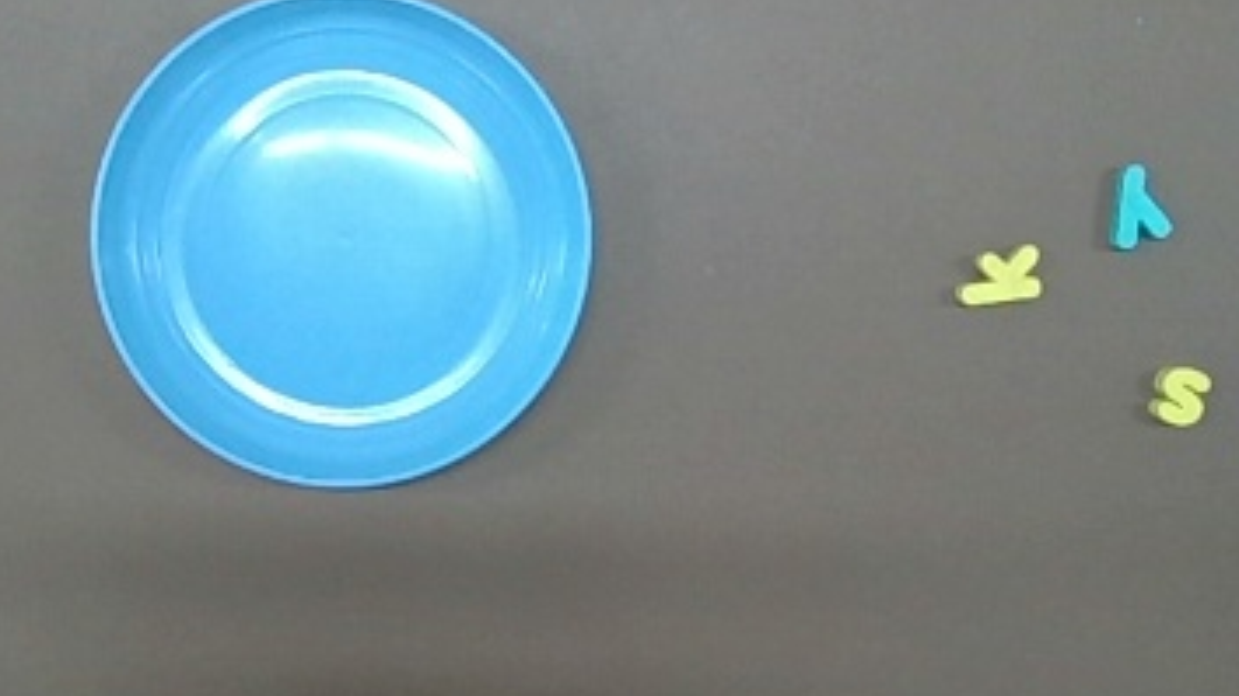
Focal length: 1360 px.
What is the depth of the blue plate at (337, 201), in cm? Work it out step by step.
Actual size ~ 19.7 cm
Edge pixels: (92, 236), (589, 236)
Size in pixels = 589 - 92 = 497 px
Distance = focal length * actual size / size in pixels = 1360 * 19.7 / 497 = 53.9 cm
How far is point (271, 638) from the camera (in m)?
0.569
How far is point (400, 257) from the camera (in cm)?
55.5
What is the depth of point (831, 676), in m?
0.573
